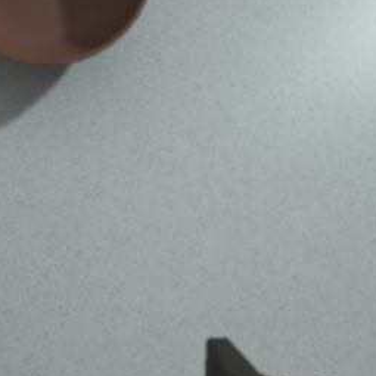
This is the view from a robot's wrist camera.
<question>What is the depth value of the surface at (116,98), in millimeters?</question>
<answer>281 mm</answer>
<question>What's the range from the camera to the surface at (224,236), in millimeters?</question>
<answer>293 mm</answer>
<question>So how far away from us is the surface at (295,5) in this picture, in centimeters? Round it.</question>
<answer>35 cm</answer>
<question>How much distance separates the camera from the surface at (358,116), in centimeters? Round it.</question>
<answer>36 cm</answer>
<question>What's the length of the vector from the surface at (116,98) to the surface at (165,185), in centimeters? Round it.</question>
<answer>8 cm</answer>
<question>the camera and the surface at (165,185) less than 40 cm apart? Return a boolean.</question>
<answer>true</answer>
